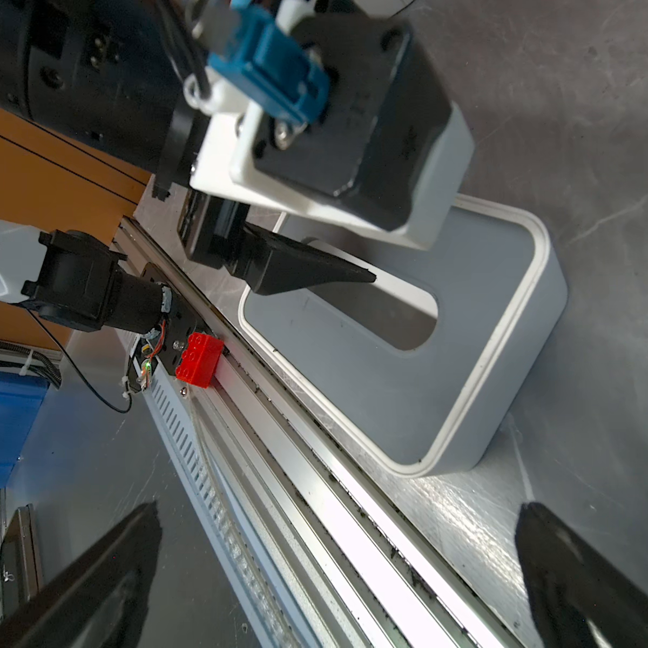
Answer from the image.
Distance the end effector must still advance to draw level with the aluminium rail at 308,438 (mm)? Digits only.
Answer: 150
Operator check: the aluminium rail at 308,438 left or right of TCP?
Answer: left
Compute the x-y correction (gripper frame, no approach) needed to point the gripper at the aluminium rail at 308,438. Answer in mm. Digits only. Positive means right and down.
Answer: [-25, 116]
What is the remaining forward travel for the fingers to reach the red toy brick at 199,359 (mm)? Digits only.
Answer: 244
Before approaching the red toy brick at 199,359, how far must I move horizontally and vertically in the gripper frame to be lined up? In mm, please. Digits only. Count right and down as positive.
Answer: [-142, 111]
